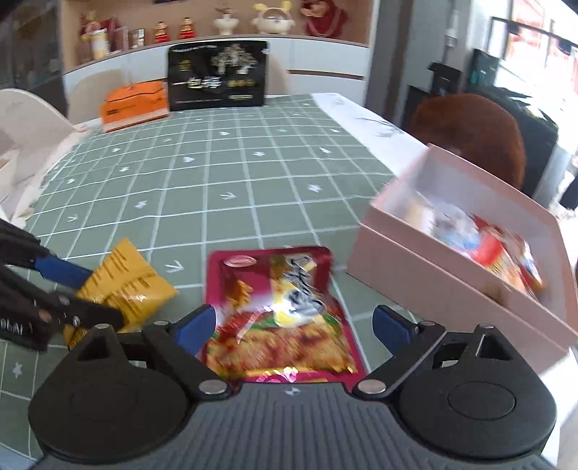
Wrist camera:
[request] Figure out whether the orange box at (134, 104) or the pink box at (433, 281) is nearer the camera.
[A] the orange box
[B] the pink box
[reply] B
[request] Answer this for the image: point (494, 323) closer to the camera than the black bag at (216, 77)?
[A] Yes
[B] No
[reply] A
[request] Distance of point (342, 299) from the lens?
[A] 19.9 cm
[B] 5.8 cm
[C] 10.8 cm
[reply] A
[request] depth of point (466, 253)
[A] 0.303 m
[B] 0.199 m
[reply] B
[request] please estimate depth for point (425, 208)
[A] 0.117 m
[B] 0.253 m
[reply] B
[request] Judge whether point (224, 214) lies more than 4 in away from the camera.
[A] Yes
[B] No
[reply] A
